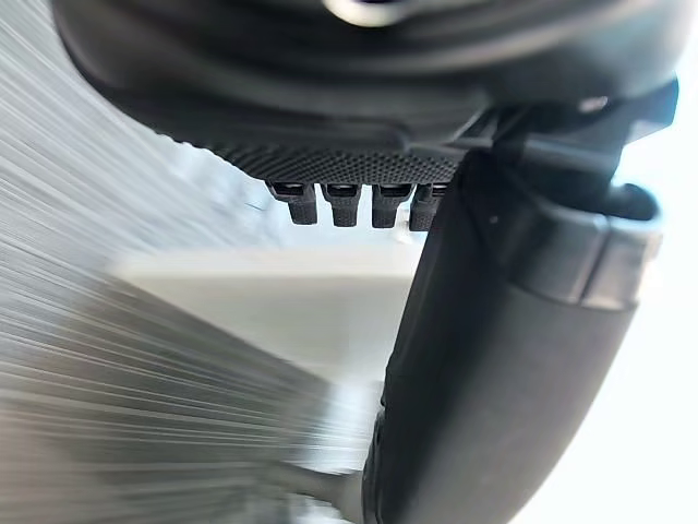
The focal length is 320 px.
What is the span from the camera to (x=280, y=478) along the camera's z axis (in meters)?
0.669

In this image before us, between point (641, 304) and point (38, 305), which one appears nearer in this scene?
point (641, 304)

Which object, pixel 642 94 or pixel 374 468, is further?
pixel 374 468

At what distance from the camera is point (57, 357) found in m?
0.618

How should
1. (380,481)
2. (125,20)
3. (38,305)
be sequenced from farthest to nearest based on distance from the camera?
(38,305) → (380,481) → (125,20)

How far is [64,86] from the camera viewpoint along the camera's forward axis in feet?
2.007

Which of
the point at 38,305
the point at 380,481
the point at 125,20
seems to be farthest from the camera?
the point at 38,305

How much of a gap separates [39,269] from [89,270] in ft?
0.273

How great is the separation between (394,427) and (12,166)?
0.814 meters

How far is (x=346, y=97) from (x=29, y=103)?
0.842 m

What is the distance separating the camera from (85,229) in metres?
0.659

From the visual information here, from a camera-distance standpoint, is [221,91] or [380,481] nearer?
[221,91]

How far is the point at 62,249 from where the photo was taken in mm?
624

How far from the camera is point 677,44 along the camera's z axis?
3.9 cm

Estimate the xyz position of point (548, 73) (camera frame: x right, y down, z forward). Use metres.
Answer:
(0.023, -0.026, 0.042)

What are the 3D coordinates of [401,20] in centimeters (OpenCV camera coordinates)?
(0.5, -3.2, 4.1)

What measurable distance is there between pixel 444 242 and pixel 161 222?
92.2 centimetres

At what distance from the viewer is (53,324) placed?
0.612m

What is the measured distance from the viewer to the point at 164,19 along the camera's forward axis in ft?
0.136

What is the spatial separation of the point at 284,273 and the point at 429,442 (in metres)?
0.454

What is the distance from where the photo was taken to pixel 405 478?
0.065m

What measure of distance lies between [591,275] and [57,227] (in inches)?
33.33

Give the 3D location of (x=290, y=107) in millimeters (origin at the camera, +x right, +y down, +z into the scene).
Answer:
(-11, -25, 47)
